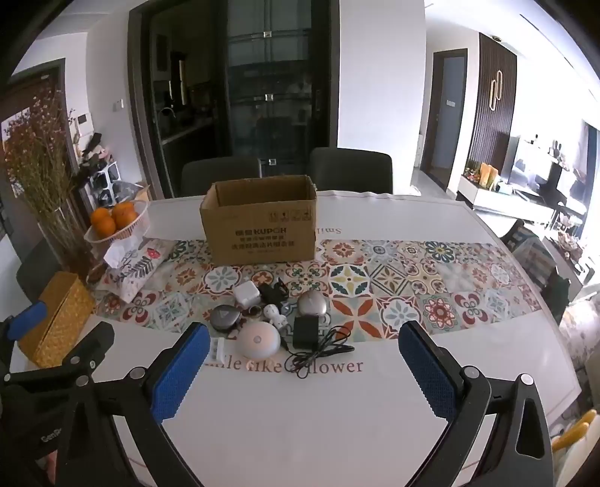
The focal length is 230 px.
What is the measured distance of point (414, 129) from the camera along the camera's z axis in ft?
4.356

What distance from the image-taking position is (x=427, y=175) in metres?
3.178

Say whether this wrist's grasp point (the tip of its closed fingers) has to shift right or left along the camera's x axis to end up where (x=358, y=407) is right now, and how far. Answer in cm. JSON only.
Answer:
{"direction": "right", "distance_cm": 8.0}

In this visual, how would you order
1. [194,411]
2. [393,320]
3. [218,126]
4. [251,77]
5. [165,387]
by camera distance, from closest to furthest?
[165,387], [194,411], [393,320], [251,77], [218,126]

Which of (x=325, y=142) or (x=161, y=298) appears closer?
(x=161, y=298)

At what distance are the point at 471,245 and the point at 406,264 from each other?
11.10 inches

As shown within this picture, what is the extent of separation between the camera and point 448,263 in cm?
51.4

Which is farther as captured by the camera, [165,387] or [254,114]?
[254,114]

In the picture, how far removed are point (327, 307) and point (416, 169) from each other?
372.6cm

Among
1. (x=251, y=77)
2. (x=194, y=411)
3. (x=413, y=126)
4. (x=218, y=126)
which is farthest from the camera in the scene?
(x=218, y=126)

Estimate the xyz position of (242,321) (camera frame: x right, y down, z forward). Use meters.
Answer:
(-0.112, 0.116, 0.403)

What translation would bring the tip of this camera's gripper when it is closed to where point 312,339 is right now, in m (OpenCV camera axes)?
(0.014, 0.091, 0.216)

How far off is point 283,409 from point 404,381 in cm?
19.4

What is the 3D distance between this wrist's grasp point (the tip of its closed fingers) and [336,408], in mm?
244

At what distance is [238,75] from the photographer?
3.908 ft

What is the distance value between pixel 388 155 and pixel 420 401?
36.91 inches

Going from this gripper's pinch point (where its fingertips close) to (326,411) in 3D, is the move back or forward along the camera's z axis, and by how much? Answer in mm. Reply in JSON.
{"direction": "forward", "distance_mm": 152}

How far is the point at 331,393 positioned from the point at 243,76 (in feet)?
5.838

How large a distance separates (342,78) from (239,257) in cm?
136.2

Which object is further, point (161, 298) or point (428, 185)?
point (428, 185)

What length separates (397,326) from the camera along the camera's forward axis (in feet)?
1.276

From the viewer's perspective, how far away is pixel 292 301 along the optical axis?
44.0cm

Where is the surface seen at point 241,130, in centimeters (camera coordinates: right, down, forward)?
(-45.6, -94.5, 147.7)

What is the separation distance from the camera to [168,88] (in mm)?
2206

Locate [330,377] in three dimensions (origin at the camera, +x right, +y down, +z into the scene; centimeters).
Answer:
(4.3, 18.4, 32.3)

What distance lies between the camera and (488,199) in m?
1.952

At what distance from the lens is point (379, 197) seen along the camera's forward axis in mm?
784
